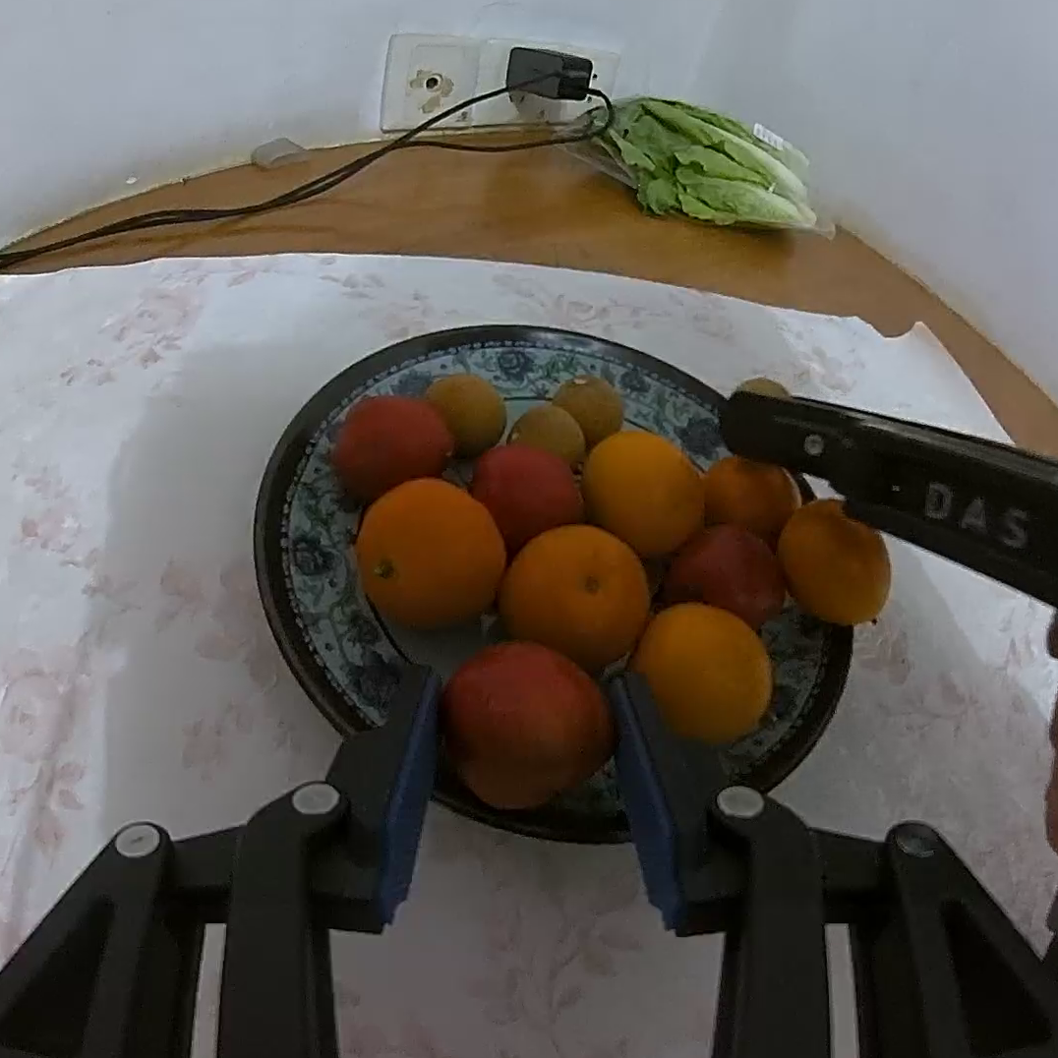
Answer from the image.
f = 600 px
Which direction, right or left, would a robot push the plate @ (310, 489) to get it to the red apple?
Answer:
right
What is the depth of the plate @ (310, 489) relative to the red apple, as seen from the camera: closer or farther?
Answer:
farther
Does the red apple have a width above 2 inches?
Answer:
Nope
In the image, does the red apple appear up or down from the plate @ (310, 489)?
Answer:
down
